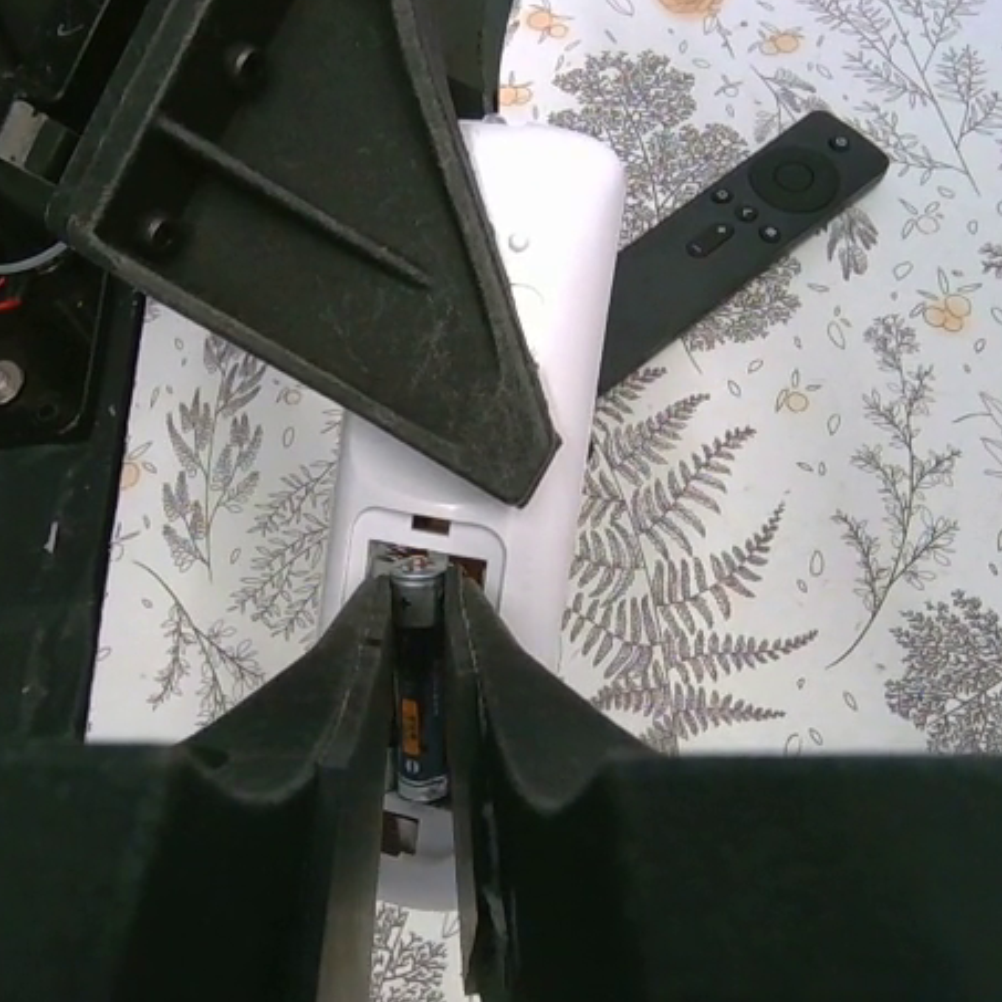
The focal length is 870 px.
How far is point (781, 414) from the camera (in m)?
0.298
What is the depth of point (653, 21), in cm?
37.9
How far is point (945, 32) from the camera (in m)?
0.360
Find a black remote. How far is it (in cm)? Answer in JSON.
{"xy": [722, 239], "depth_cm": 31.3}
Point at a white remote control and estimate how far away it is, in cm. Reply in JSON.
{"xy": [549, 180], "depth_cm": 14.2}
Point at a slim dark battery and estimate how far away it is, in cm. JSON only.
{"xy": [416, 578], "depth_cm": 14.2}
